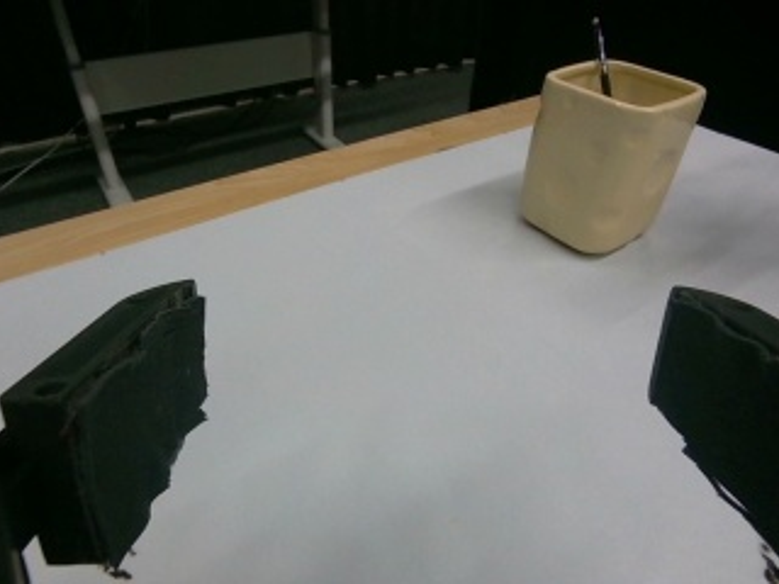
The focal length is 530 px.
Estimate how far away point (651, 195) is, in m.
0.36
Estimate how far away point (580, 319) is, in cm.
33.0
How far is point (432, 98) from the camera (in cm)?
237.5
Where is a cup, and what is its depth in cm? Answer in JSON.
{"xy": [609, 154], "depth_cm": 33.0}
